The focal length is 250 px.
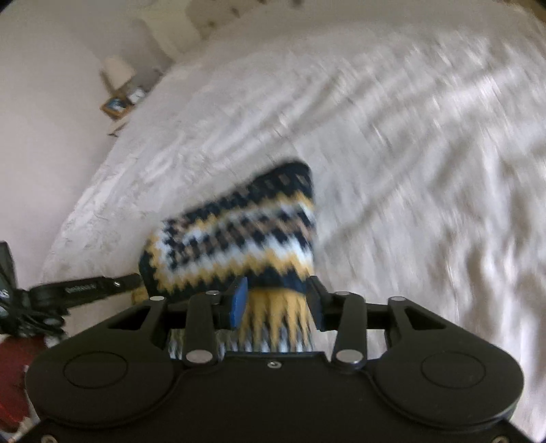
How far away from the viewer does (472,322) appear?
0.149 meters

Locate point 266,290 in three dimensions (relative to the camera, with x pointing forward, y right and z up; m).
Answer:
(0.197, -0.007, -0.052)

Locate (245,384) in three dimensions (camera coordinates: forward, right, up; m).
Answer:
(0.049, -0.007, -0.036)

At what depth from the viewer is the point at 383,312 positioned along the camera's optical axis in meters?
0.086

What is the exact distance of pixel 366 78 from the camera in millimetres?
391

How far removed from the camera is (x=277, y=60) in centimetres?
61.8

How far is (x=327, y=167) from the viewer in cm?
31.4

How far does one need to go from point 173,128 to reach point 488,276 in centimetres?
71.1

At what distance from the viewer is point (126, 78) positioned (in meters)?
1.333

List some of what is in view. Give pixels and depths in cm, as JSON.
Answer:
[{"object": "white bedspread", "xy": [409, 153], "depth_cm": 27.0}, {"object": "lamp", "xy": [117, 73], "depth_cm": 128.7}]

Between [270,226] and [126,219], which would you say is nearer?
[270,226]

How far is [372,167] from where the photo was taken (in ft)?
0.934

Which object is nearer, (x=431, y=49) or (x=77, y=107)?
(x=431, y=49)

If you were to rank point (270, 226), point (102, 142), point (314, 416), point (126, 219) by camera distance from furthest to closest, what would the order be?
point (102, 142), point (126, 219), point (270, 226), point (314, 416)

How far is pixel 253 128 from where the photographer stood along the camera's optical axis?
17.24 inches

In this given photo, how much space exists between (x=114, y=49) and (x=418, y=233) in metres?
2.122

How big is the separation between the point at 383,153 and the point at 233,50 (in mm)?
914

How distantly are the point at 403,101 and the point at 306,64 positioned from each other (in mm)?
314
